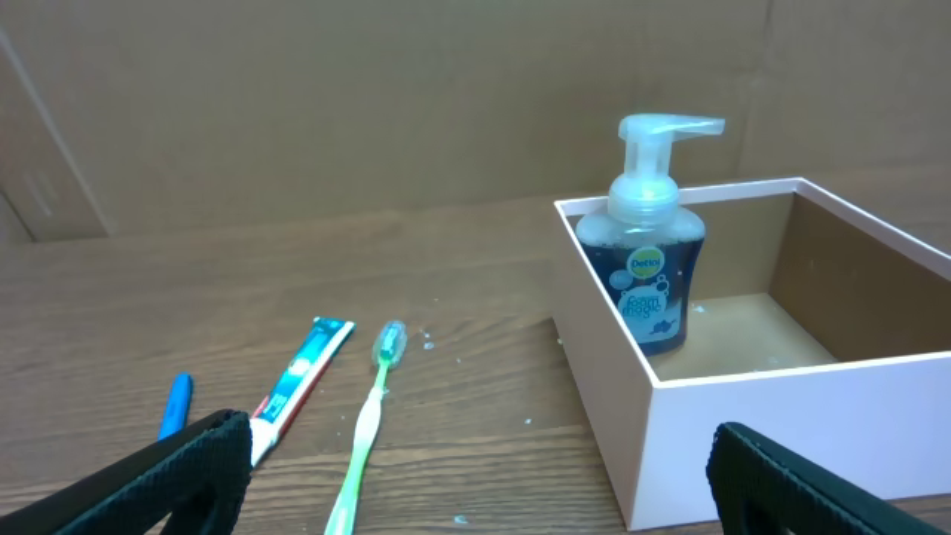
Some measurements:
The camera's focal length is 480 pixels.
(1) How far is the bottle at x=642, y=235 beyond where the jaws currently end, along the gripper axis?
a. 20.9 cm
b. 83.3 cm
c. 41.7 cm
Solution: a
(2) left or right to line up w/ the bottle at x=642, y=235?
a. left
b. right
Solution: b
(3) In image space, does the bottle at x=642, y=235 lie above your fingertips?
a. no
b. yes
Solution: b
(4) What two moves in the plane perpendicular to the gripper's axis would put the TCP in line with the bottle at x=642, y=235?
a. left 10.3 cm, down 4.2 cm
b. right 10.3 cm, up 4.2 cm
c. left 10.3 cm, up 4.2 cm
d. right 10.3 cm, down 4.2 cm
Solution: d
